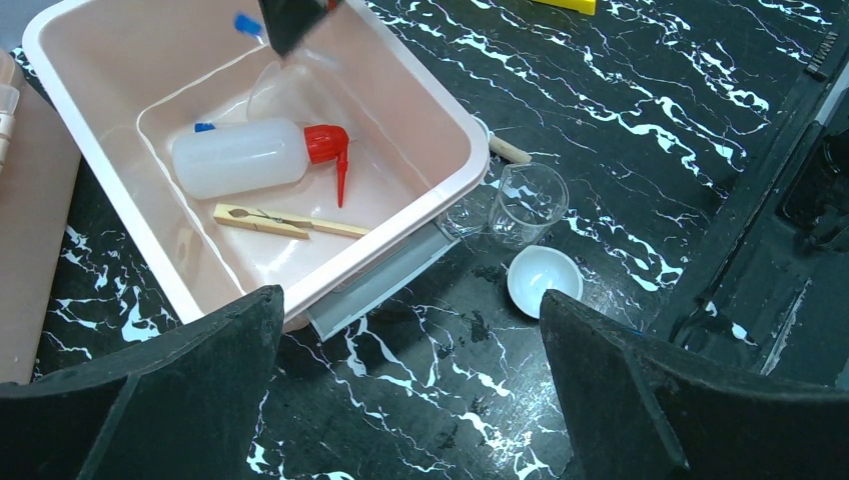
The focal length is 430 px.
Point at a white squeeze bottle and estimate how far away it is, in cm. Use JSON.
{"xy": [251, 155], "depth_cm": 37.8}
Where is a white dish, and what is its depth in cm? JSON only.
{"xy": [544, 270], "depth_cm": 38.3}
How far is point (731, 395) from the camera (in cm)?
6.0
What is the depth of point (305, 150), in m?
0.390
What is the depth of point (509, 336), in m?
0.380
